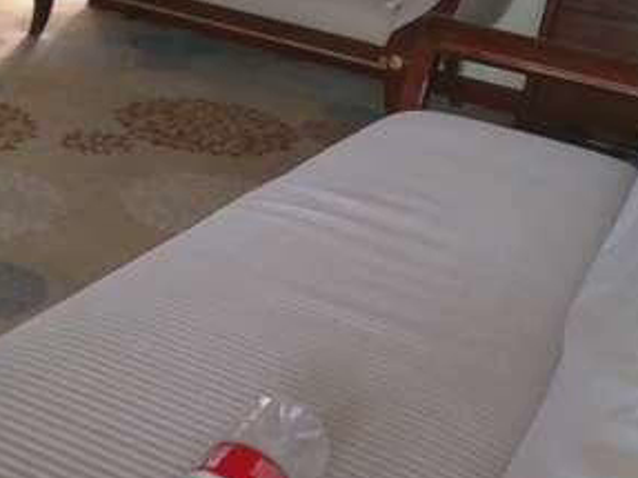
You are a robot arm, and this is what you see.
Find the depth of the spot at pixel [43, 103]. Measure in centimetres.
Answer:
It's 271.8cm away.
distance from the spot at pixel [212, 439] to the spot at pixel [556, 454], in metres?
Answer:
Just about 0.252m.
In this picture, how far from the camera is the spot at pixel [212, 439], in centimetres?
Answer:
Depth: 62.0cm.
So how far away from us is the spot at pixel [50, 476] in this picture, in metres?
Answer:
Depth: 0.559m.
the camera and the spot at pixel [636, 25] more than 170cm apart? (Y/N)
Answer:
Y
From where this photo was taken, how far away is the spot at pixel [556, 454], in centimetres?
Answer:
Roughly 48.3cm.
